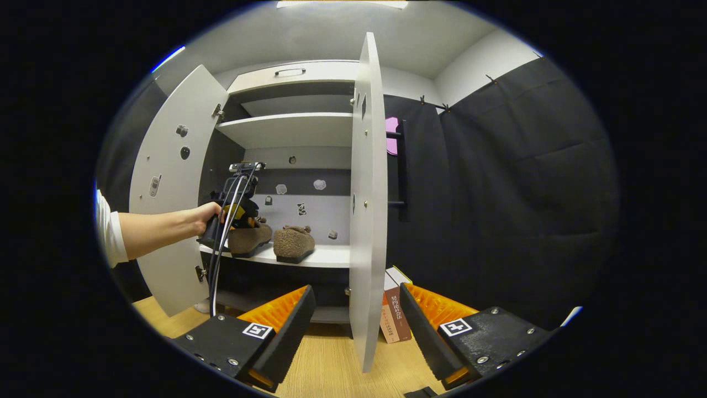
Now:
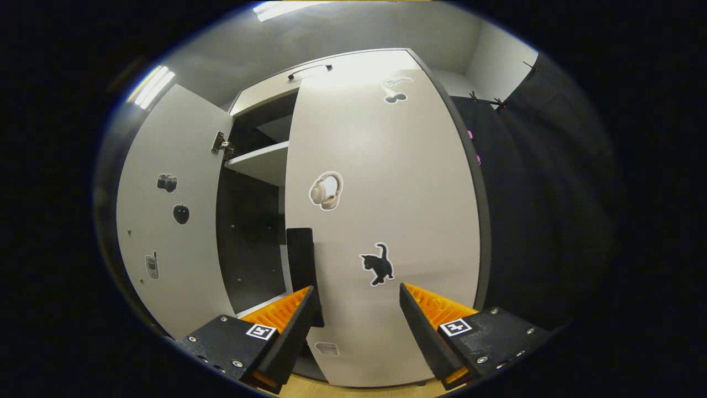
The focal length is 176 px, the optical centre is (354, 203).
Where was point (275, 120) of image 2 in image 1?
[255, 101]
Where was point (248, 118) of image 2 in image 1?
[238, 97]
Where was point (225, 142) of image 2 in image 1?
[220, 111]
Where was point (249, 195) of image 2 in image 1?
[226, 151]
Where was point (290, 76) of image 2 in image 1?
[277, 73]
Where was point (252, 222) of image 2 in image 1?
[223, 171]
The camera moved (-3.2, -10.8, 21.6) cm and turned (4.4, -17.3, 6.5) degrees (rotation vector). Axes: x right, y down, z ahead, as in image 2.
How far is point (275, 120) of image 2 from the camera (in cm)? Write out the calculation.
Match in image 1: (255, 101)
Lens distortion: too large to triangulate
Depth ≈ 43.7 cm
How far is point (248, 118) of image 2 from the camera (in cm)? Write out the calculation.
Match in image 1: (238, 97)
Lens distortion: too large to triangulate
Depth ≈ 38.2 cm
